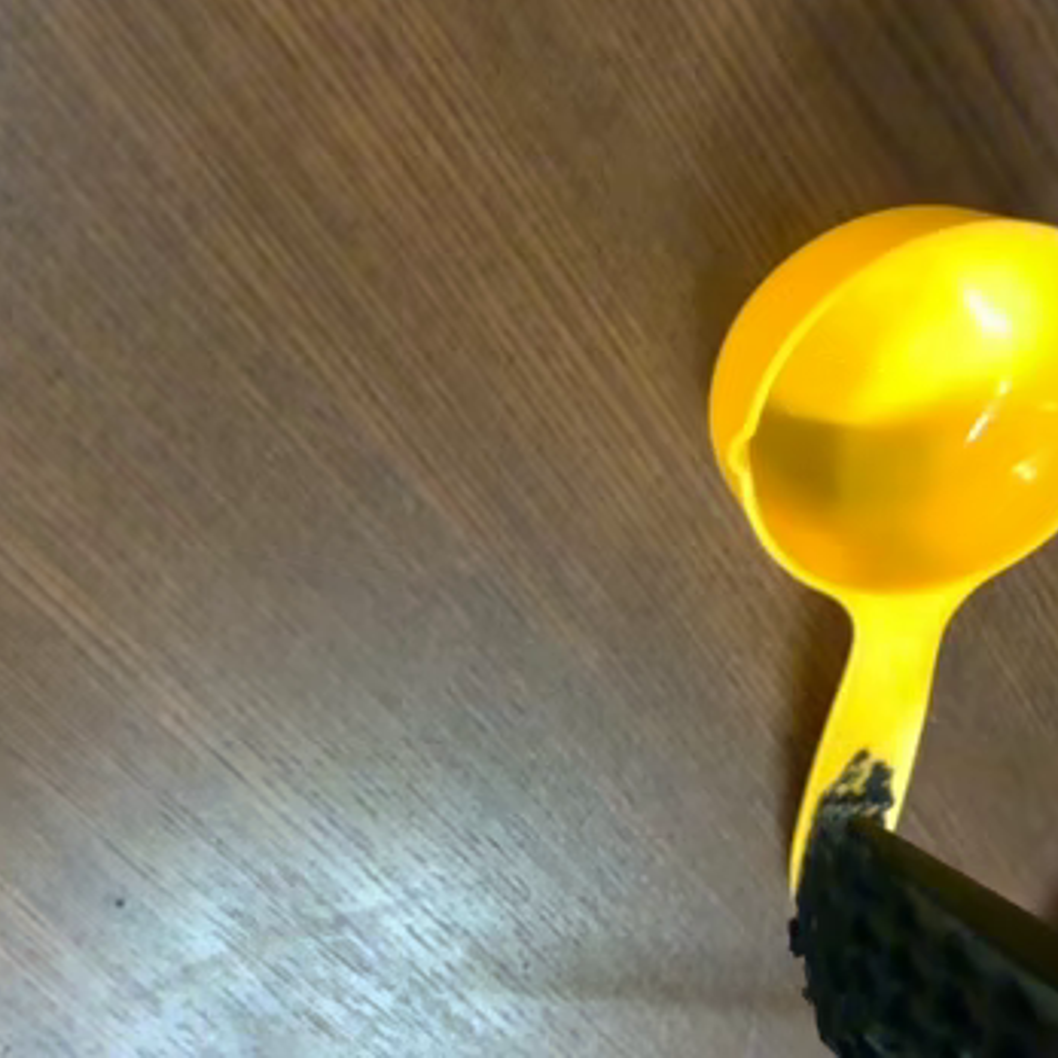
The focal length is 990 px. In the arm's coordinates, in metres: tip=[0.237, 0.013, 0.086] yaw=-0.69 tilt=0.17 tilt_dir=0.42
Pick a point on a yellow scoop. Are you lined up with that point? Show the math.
Yellow scoop: at (934, 397)
Going straight down, the gripper lands at: (359, 533)
Offset right in the picture ~ 0.104 m
Offset up in the picture ~ 0.028 m
Picture right, in the arm's axes = (cos(yaw), sin(yaw)) = (cos(-0.69), sin(-0.69)) = (0.771, -0.637)
Picture up, in the arm's axes = (-sin(yaw), cos(yaw)) = (0.637, 0.771)
Move = offset right * picture right + offset up * picture up = 0.104 * (0.771, -0.637) + 0.028 * (0.637, 0.771) = (0.098, -0.045) m
Target = tip + move = (0.237, 0.013) + (0.098, -0.045) = (0.335, -0.032) m
Distance to move = sqrt(0.098**2 + (-0.045)**2) = 0.108 m
Lined up (within 0.02 m)? 0.108 >= 0.02, so no
